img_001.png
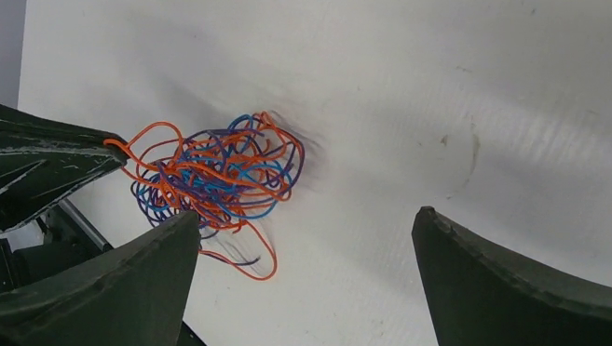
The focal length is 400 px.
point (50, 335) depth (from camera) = 6.4cm
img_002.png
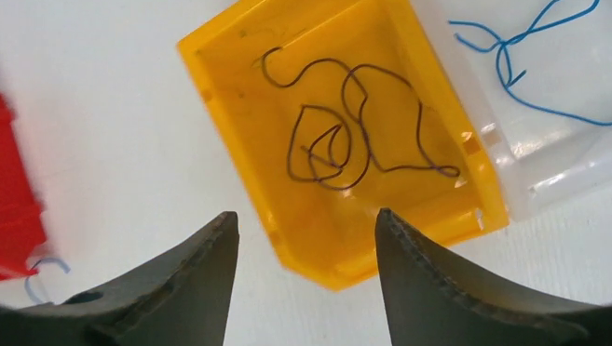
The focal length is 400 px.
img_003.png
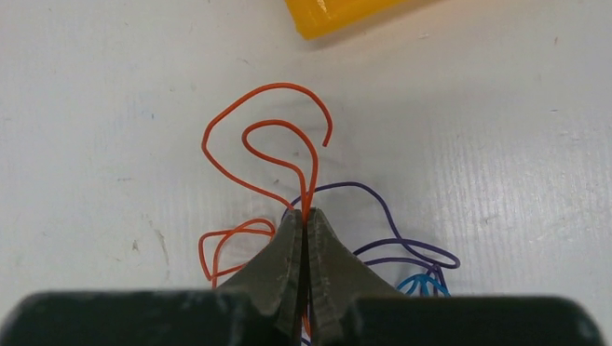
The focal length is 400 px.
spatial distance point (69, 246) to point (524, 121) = 24.6cm
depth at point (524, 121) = 17.7cm
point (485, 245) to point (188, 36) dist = 18.2cm
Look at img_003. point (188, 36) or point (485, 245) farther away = point (188, 36)
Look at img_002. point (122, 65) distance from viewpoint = 32.6cm
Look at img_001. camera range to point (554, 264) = 18.4cm
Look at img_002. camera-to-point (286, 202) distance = 24.5cm
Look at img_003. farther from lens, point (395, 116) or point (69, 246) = point (69, 246)
